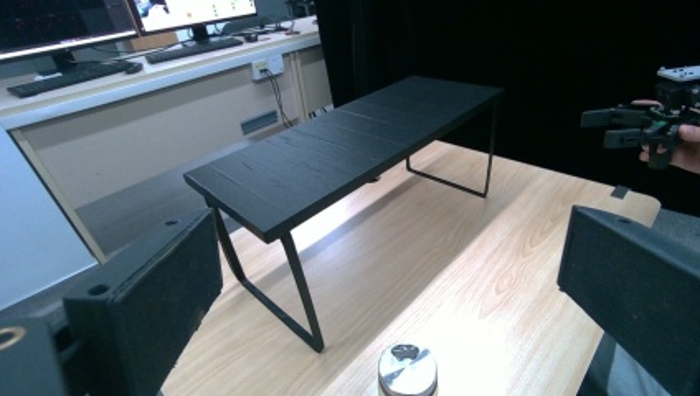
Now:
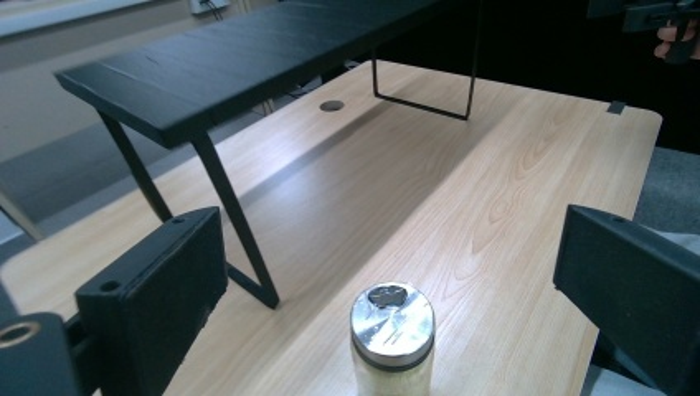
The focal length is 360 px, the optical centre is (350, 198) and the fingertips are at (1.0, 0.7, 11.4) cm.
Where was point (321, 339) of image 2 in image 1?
[355, 379]
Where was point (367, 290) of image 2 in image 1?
[391, 346]
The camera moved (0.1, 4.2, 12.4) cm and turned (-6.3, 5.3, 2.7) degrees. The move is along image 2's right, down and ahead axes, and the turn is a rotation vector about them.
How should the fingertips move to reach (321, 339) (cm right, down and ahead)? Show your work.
Match in image 1: (355, 379)
Lens distortion: small
Without the rotation = (355, 379) rotated by (6.3, -5.3, -2.7) degrees = (329, 332)
Disparity in x = 329 - 321 = 8 px, too small to triangulate
Estimated depth: about 33.6 cm
Right of the camera = (x - centre x) * depth / focal length = (321 - 350) * 33.6 / 360 = -2.7 cm
Down from the camera = (y - centre y) * depth / focal length = (339 - 198) * 33.6 / 360 = 13.2 cm
Offset = (right, down, depth) - fingertips = (-2.7, 13.2, 33.6) - (1.0, 0.7, 11.4) = (-3.7, 12.5, 22.2) cm
Between the fingers? no
